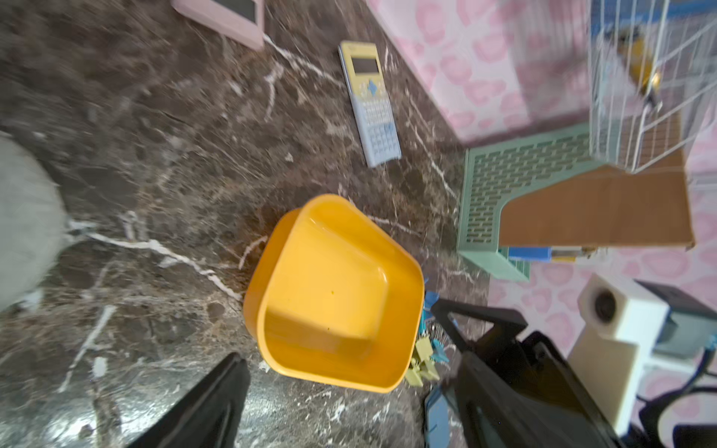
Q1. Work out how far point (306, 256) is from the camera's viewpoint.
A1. about 0.311 m

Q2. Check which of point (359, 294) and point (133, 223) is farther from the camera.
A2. point (359, 294)

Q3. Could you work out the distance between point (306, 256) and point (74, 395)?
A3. about 0.207 m

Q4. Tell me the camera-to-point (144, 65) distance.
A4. about 0.209 m

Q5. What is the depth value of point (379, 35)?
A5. about 0.434 m

